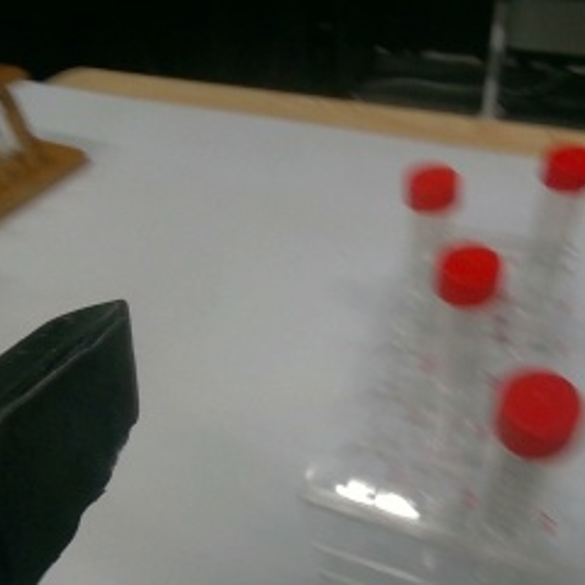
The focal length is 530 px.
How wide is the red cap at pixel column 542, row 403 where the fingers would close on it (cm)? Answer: 1.9 cm or so.
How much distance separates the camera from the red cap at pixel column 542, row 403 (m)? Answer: Roughly 0.124 m from the viewpoint.
